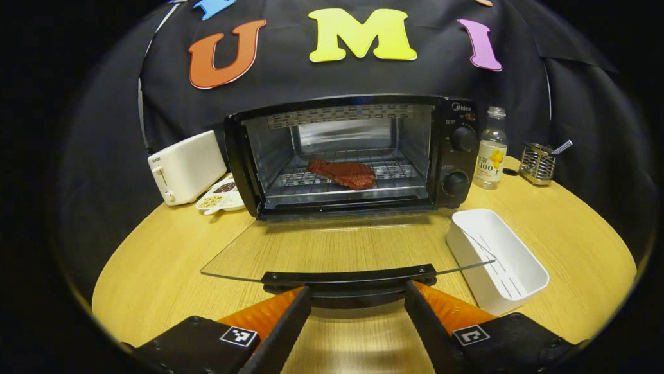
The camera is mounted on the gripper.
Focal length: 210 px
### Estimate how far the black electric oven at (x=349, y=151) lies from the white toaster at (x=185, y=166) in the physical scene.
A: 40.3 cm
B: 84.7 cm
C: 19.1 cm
A: 40.3 cm

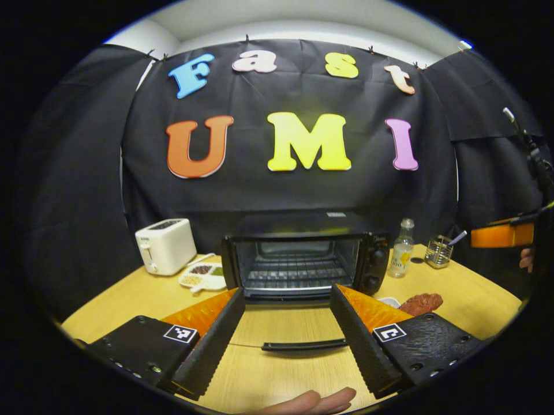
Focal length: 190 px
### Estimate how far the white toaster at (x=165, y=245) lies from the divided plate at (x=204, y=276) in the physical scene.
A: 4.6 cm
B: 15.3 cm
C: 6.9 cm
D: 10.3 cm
B: 15.3 cm

